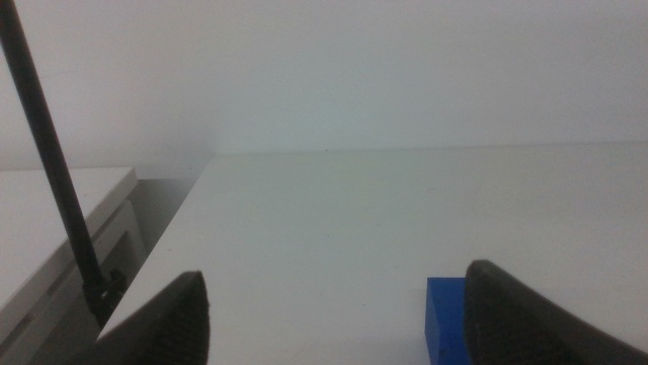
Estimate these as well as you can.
Q1. Tell me the sideways offset of the thin dark rod relative to the end effector.
A1. left 25.2 centimeters

Q2. How far does the hand need to go straight ahead to be even with the thin dark rod?
A2. 28.9 centimeters

